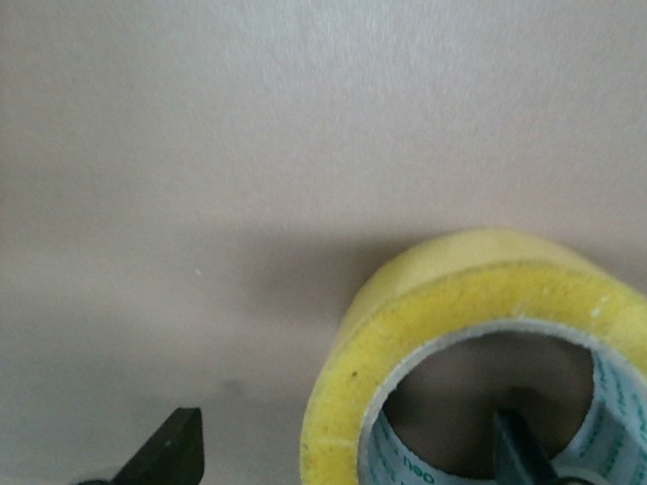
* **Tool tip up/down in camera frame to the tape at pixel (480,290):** Up.
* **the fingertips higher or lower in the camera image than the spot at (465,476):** Higher.
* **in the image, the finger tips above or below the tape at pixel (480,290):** Below.
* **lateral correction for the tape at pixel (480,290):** Right.
